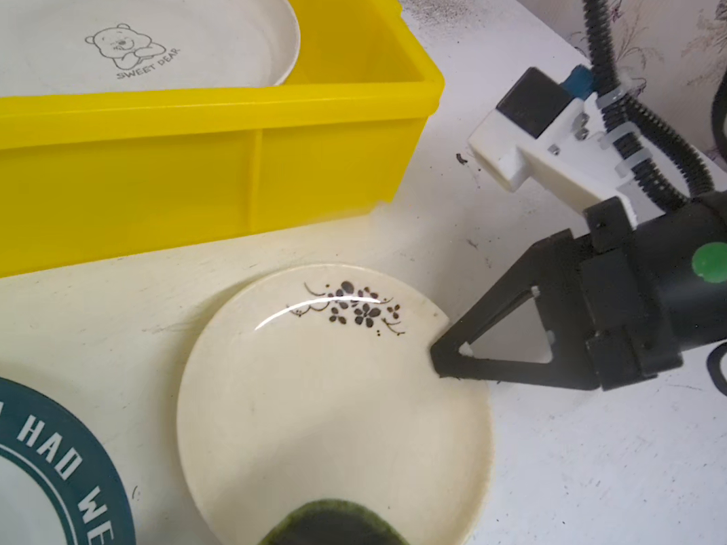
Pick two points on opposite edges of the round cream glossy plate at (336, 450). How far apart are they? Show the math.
Real size ≈ 15.9 cm
Edge pixels: (178, 445), (490, 422)
Apparent size = sqrt((490 - 178)^2 + (445 - 422)^2) = 313 px
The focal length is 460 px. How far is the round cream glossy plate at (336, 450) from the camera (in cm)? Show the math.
Depth = focal length * real size / apparent size = 460 * 15.9 / 313 = 23.4 cm
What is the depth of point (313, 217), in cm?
30.2
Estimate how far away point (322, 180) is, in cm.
27.2
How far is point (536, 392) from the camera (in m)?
0.284
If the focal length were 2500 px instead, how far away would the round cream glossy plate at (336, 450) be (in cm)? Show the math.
Depth = focal length * real size / apparent size = 2500 * 15.9 / 313 = 127.0 cm
